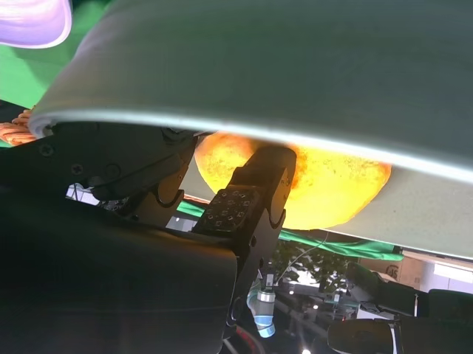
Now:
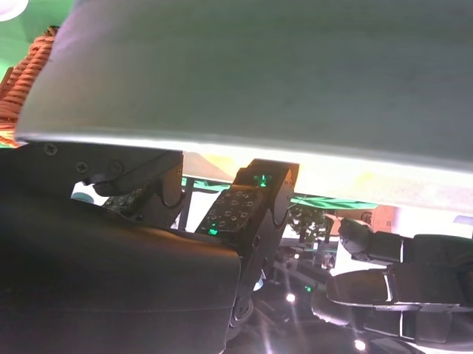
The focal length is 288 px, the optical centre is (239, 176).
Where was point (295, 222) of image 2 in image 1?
[316, 269]
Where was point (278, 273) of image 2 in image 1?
[295, 323]
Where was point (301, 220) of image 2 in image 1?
[322, 267]
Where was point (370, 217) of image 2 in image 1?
[396, 271]
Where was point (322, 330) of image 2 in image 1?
out of view
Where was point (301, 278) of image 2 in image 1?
[319, 332]
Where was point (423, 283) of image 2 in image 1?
[431, 332]
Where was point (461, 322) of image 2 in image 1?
out of view
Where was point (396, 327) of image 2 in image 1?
out of view
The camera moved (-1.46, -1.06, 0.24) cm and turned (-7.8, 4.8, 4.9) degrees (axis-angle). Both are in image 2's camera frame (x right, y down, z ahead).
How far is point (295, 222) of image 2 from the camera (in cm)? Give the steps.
In image 1: (316, 269)
Lens distortion: small
Without the rotation = (316, 269) rotated by (7.8, -4.8, -4.9) degrees = (294, 220)
Shift in y = 220 − 222 = -2 px, too small to triangulate
Estimated depth ≈ 425.5 cm
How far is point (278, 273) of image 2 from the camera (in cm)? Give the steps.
In image 1: (295, 323)
Lens distortion: small
Without the rotation = (295, 323) rotated by (7.8, -4.8, -4.9) degrees = (278, 271)
Shift in y = 271 − 273 = -2 px, too small to triangulate
Estimated depth ≈ 577.5 cm
